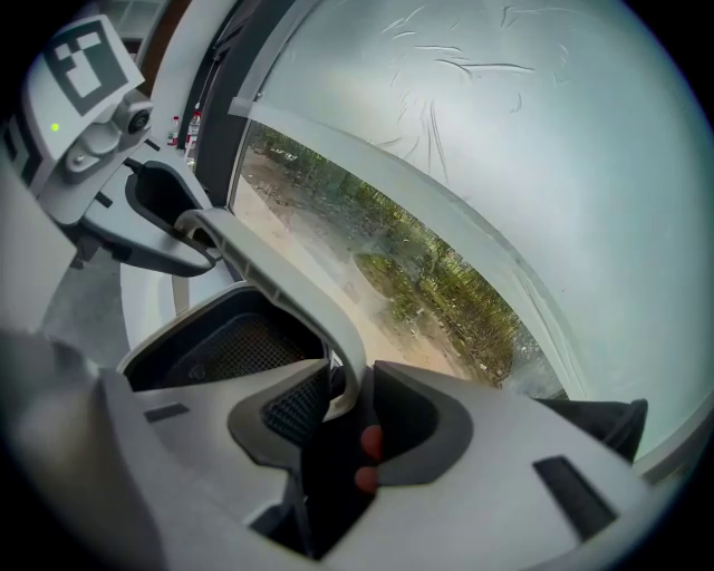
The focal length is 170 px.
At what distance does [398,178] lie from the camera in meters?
0.189

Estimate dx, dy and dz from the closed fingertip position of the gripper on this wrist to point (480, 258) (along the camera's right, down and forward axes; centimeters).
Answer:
(14.9, -8.1, 6.0)

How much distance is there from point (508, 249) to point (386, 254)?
25.7 cm

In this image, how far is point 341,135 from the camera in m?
0.206

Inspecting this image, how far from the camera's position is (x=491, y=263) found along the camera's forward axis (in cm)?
16.1

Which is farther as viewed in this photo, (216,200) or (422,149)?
(216,200)

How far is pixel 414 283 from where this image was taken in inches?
14.25

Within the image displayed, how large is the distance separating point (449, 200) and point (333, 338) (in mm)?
189

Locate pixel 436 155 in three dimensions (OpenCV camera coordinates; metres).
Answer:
(0.093, -0.146, 0.156)

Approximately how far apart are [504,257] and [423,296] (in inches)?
8.54

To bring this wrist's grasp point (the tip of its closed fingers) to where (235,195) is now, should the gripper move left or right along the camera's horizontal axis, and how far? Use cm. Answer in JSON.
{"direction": "left", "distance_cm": 42.6}

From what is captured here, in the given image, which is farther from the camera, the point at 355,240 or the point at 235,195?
the point at 235,195

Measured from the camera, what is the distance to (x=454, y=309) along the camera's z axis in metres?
0.320

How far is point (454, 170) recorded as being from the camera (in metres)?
0.152

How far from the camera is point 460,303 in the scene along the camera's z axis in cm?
30.8

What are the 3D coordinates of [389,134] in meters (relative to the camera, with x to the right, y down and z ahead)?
(0.044, -0.190, 0.173)

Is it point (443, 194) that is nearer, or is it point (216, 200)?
point (443, 194)

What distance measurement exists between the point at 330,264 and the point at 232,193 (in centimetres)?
44.4

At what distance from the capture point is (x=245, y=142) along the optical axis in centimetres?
36.3

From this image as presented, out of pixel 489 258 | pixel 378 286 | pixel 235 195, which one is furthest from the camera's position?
pixel 235 195

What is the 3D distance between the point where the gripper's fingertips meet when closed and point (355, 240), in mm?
365

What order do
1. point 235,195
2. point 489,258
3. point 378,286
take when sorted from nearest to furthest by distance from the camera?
point 489,258 < point 378,286 < point 235,195

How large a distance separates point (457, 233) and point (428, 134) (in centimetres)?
12.4

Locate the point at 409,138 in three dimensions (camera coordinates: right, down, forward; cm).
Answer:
(6.6, -17.5, 16.4)

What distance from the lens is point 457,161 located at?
14.6cm

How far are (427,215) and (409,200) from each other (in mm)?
30
